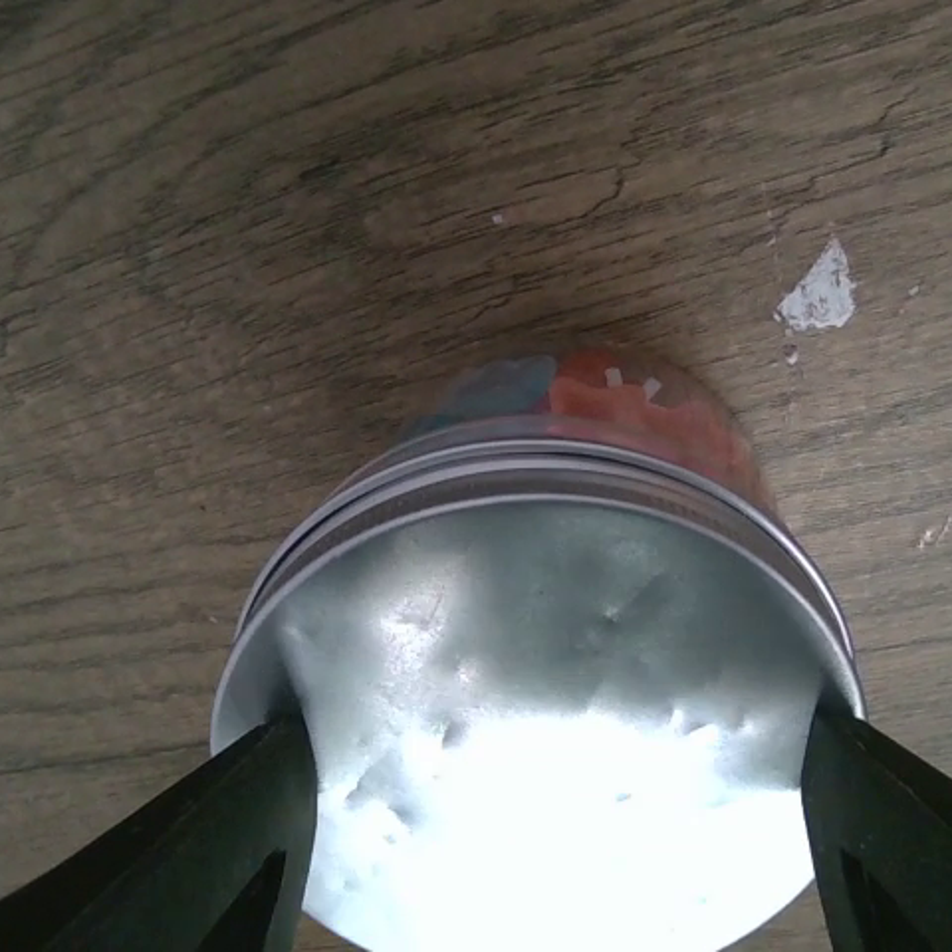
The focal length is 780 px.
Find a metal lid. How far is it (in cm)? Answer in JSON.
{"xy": [558, 673], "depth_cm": 9.1}
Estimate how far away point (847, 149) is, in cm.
13.1
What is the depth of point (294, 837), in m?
0.086
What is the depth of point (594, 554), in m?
0.086
